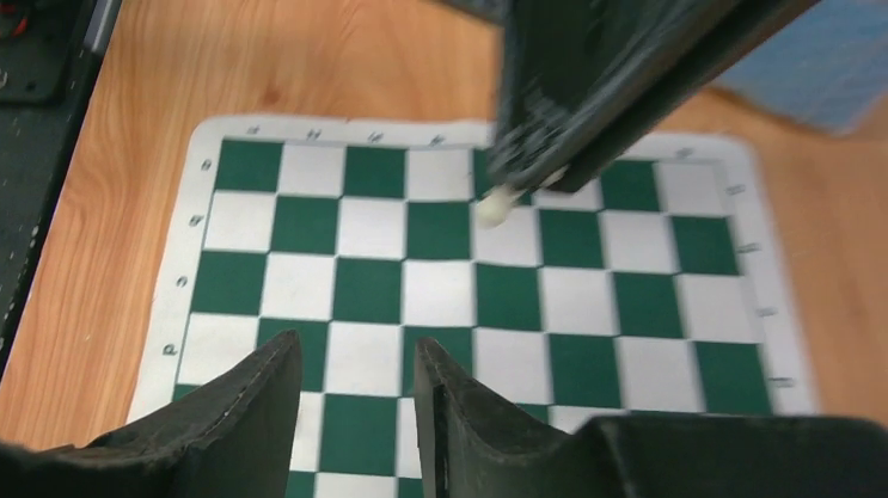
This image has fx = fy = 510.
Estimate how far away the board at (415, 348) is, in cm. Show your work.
True size ≈ 33.6 cm
Opposite edges: (147, 340), (805, 361)
Size in pixels = √((805 − 147)² + (361 − 340)²) = 658 px
Depth = focal length × true size ÷ size in pixels = 510 × 33.6 ÷ 658 = 26.0 cm
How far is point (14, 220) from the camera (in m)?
0.290
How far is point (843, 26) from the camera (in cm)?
26.5
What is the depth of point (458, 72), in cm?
33.0
